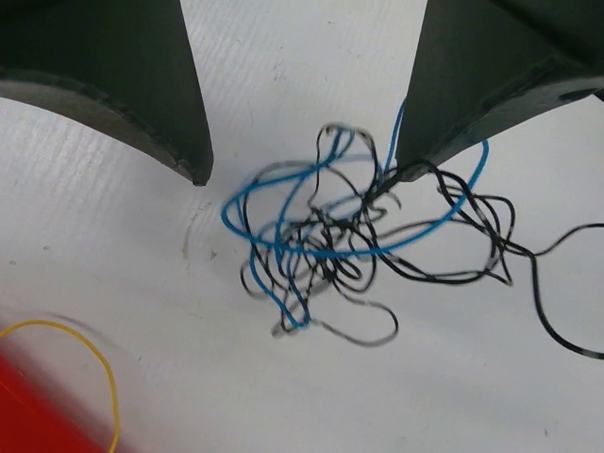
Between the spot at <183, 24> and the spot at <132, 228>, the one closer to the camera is the spot at <183, 24>.
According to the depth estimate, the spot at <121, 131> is 9 cm from the camera.
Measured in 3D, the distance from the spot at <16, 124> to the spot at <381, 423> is 28 cm.
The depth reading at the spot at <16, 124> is 20 cm.
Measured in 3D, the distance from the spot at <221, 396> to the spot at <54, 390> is 9 cm.
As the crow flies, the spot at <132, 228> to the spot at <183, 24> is 14 cm.
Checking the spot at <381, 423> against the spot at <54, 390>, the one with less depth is the spot at <54, 390>.
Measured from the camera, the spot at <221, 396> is 24 cm away.
